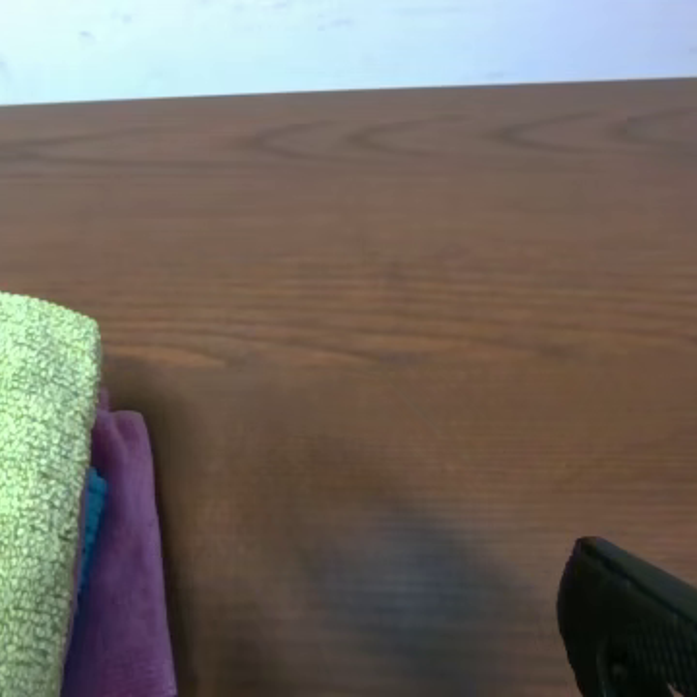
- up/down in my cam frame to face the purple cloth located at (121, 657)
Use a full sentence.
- To aim directly at the purple cloth, the end effector must shift, in its own camera frame, down.
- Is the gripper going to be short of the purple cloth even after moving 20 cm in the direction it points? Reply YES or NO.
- NO
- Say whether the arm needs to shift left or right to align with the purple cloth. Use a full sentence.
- The side of the gripper that the purple cloth is on is the left.
